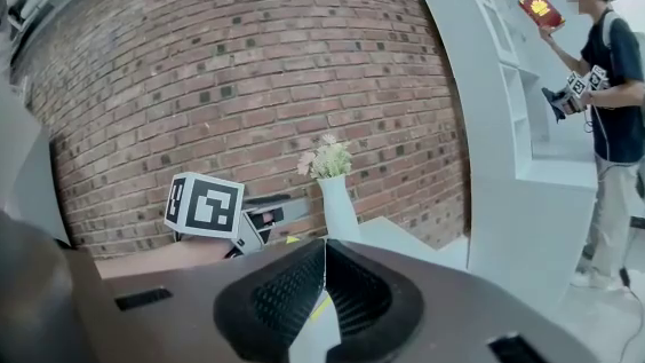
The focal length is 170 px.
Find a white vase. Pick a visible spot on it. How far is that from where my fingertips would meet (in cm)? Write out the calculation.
Where the fingertips would meet: at (317, 238), depth ≈ 10.7 cm
White vase: at (341, 218), depth ≈ 45.2 cm
Ahead = object depth - fingertip depth = 45.2 - 10.7 = 34.5 cm
Right of the fingertips ≈ 4.2 cm
Down from the fingertips ≈ 11.1 cm
Total distance = √(ahead² + right² + down²) = √(34.5² + 4.2² + 11.1²) = 36.5 cm
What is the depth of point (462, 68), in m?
0.645
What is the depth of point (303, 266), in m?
0.085
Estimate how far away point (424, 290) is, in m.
0.052
